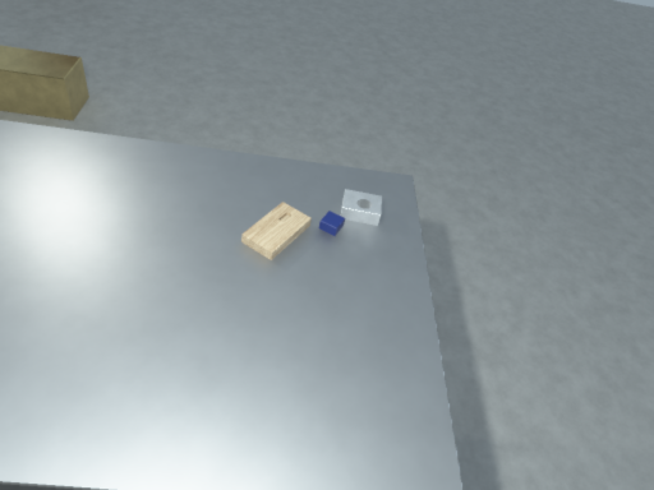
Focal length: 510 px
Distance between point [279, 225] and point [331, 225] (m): 0.091
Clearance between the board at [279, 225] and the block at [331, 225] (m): 0.016
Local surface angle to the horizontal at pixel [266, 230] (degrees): 0
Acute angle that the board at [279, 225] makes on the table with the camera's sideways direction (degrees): 56
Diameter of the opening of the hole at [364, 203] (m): 0.027
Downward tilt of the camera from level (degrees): 45
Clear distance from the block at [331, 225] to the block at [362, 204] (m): 0.014
